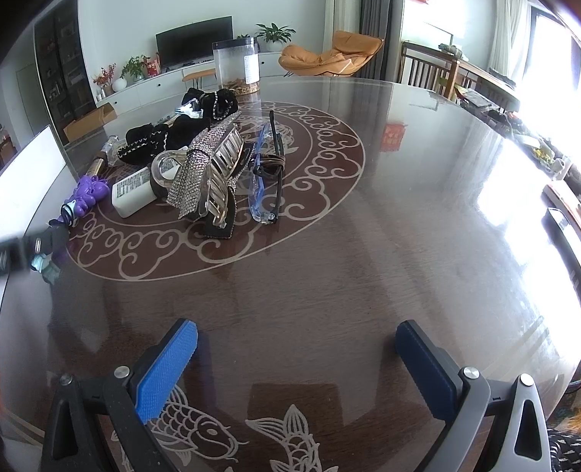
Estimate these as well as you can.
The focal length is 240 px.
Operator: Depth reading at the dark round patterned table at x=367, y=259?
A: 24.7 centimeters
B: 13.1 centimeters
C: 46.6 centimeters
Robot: B
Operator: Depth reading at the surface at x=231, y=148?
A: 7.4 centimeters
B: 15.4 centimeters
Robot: B
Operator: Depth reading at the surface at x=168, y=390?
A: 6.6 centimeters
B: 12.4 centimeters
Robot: A
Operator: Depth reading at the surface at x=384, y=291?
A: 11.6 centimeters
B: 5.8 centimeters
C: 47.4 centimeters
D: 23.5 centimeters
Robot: A
